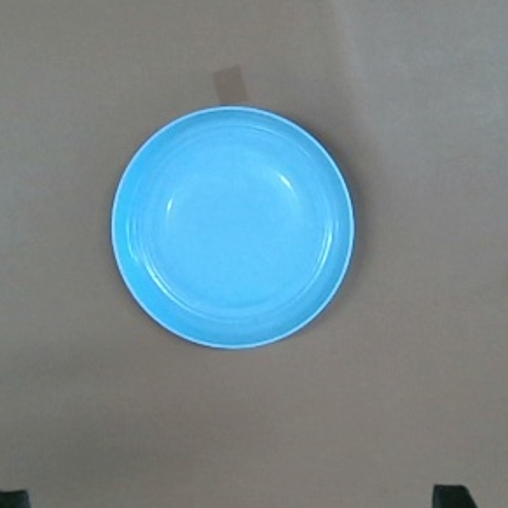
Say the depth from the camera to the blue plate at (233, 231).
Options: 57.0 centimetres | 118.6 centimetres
57.0 centimetres
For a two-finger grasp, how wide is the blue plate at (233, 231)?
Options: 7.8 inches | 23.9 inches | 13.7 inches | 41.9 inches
7.8 inches
